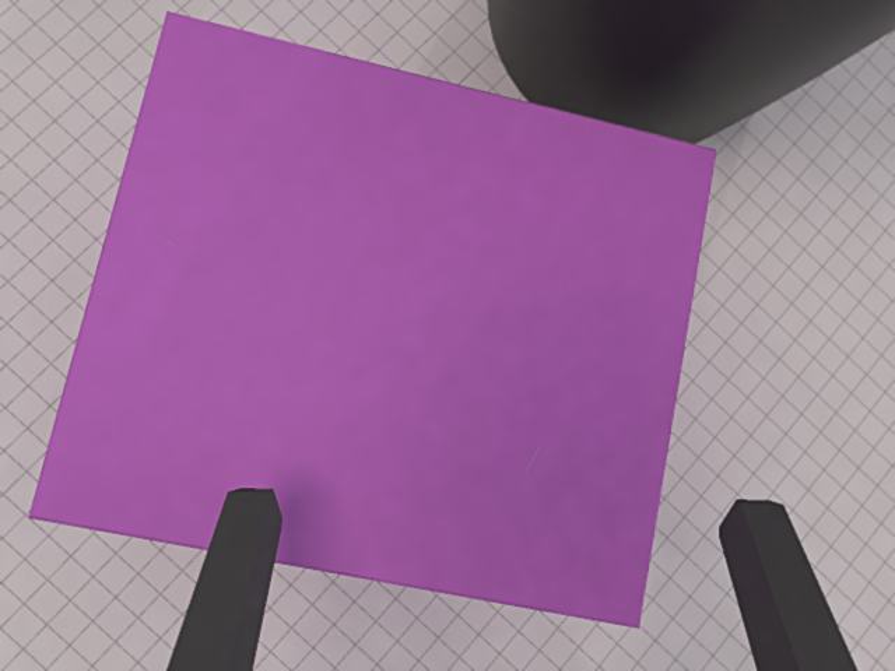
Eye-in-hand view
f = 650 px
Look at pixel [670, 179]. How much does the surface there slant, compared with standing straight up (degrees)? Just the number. 90
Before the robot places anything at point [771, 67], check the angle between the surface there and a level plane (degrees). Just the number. 86
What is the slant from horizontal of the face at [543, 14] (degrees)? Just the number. 85
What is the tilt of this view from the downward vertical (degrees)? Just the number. 8
